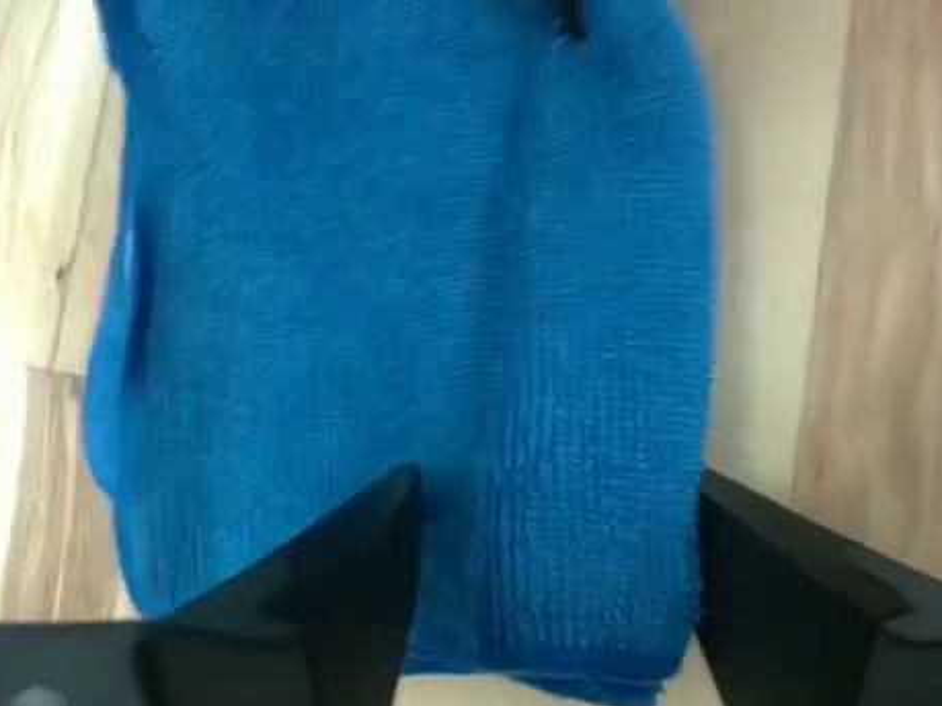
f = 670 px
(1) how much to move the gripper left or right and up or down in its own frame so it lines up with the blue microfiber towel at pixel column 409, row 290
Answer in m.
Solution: 0.021 left; 0.031 up
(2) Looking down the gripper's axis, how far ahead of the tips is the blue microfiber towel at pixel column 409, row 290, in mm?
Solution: 12
